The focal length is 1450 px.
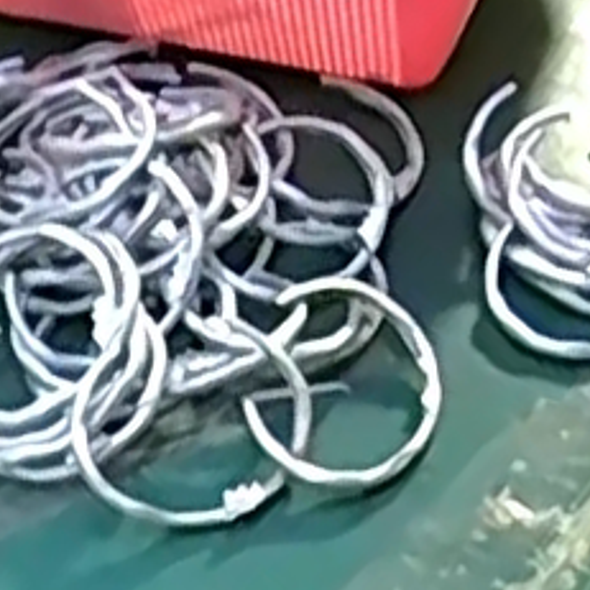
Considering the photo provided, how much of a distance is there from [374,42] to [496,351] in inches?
5.16

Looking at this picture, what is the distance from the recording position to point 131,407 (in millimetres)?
419

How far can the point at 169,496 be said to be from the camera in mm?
408

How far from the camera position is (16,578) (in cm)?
39.4

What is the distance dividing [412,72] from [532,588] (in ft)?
0.681

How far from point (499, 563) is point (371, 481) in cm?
4.0

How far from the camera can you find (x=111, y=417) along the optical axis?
0.420m

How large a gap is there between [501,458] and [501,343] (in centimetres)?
4.1

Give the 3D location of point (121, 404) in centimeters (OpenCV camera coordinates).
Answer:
(-5.0, 3.2, 42.0)

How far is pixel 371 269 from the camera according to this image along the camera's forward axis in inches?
18.18

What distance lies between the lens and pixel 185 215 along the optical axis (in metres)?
0.440

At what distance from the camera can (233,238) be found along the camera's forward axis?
452 millimetres

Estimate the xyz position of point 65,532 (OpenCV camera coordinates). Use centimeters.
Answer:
(-6.5, 6.7, 40.6)

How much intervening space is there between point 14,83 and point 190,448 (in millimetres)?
154

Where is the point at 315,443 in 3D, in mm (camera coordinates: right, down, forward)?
(6, 43, 427)

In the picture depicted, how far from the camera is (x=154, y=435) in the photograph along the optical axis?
426 mm

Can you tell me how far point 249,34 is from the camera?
0.538 meters

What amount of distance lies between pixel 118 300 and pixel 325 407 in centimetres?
6.9
